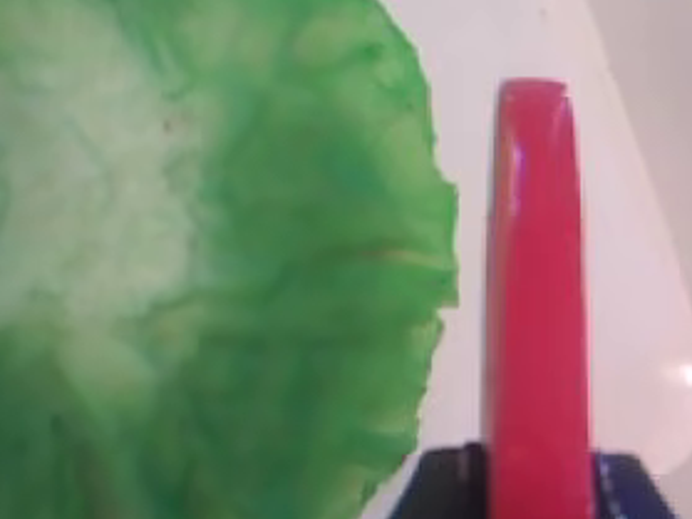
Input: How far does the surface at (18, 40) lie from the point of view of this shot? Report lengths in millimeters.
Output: ~177 millimeters
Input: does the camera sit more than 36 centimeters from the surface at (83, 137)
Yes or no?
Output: no
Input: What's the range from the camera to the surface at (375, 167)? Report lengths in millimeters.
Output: ~202 millimeters
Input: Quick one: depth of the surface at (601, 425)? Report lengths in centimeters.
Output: ~26.8 centimeters
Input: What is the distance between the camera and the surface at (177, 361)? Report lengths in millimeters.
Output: ~185 millimeters
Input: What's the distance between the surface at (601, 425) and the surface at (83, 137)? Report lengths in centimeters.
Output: ~13.9 centimeters
